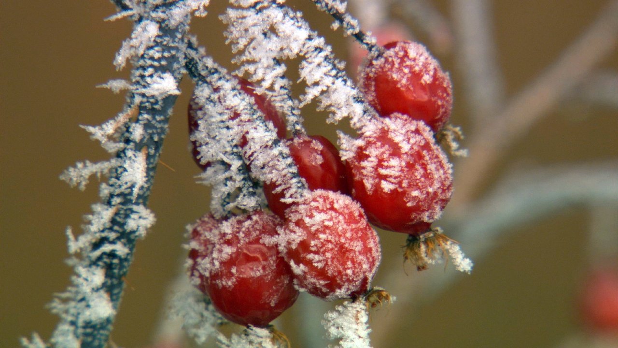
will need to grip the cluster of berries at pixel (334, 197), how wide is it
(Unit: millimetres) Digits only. 26
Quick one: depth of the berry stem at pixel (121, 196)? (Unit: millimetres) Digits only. 67
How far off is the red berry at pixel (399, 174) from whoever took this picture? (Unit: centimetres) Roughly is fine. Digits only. 7
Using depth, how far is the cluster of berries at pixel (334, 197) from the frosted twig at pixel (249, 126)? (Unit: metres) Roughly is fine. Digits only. 0.01
